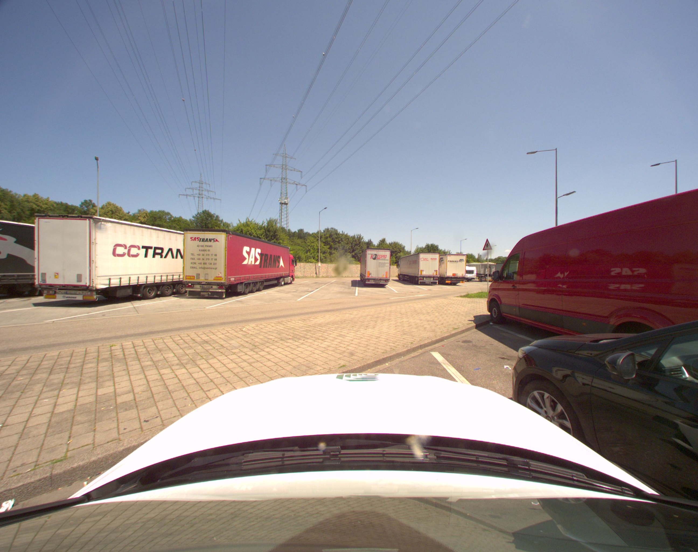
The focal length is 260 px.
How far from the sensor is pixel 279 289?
22.7 meters

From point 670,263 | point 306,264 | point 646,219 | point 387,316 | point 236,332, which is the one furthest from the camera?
point 306,264

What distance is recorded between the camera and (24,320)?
903 centimetres

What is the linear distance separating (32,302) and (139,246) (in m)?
5.43

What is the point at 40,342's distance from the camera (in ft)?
19.2

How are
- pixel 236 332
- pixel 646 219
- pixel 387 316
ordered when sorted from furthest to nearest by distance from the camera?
pixel 387 316, pixel 236 332, pixel 646 219

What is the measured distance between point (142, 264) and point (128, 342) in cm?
1124

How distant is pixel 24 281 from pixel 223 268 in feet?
34.2

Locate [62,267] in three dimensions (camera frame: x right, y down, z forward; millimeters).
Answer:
(-12818, -303, 11494)

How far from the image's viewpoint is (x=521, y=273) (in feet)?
21.8

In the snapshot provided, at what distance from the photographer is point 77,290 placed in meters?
12.5

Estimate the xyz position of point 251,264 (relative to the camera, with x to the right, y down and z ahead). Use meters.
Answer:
(-7.26, -0.69, 18.47)

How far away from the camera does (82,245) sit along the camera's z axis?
11381mm

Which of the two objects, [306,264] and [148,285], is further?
[306,264]

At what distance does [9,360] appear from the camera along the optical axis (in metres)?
4.17

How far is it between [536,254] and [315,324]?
572 cm

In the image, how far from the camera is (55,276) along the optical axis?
1152 centimetres

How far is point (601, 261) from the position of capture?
430cm

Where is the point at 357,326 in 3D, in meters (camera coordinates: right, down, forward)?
(0.10, 1.36, 6.94)

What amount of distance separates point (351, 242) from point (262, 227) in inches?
841

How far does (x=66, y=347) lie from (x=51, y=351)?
0.20m

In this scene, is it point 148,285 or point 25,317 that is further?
point 148,285

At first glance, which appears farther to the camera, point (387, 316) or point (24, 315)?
point (24, 315)
